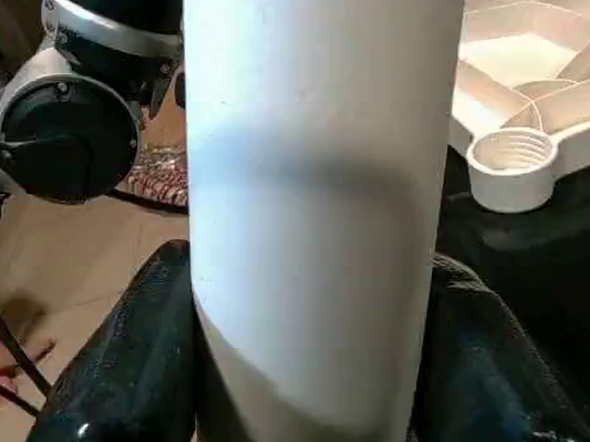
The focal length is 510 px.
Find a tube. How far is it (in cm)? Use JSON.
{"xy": [323, 19], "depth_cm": 6.0}
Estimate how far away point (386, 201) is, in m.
0.07
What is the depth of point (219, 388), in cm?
8.2
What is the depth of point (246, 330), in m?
0.07
